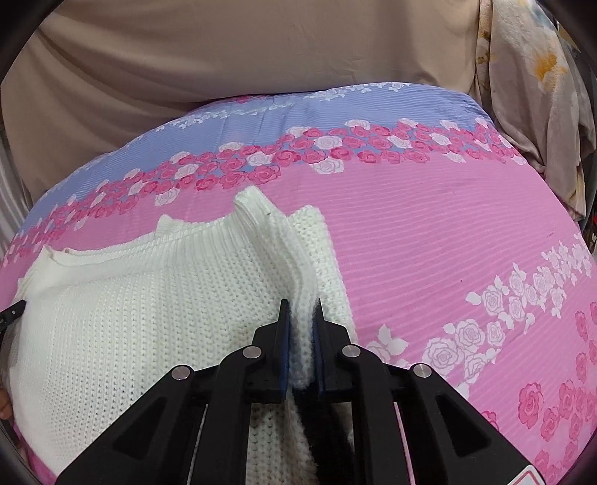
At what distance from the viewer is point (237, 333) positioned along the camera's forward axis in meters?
0.12

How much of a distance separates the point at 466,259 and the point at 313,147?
0.21 meters

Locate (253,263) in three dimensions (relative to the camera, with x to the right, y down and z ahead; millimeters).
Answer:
(-30, 9, 143)

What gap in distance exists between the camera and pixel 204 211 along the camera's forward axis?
0.22 meters

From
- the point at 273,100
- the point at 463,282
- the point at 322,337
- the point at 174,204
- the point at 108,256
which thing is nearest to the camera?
the point at 322,337

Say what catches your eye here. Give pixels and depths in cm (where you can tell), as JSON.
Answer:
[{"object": "hanging floral-print cloth", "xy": [529, 86]}, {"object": "draped beige fabric backdrop", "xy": [223, 63], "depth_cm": 34.1}]

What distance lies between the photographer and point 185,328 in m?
0.12

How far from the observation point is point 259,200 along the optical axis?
0.526 feet

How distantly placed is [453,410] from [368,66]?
55.5cm

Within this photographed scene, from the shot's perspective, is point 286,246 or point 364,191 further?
point 364,191

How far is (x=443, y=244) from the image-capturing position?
164 millimetres

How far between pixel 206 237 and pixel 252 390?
129mm

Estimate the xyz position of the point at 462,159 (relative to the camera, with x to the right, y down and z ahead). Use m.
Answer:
(0.229, -0.126, 0.250)

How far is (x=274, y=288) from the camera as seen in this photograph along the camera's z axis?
131 mm

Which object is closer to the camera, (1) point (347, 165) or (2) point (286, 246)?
(2) point (286, 246)

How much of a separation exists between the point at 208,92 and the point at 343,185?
42.8cm

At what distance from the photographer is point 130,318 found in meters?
0.12

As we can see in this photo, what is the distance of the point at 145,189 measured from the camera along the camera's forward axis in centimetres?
26.7
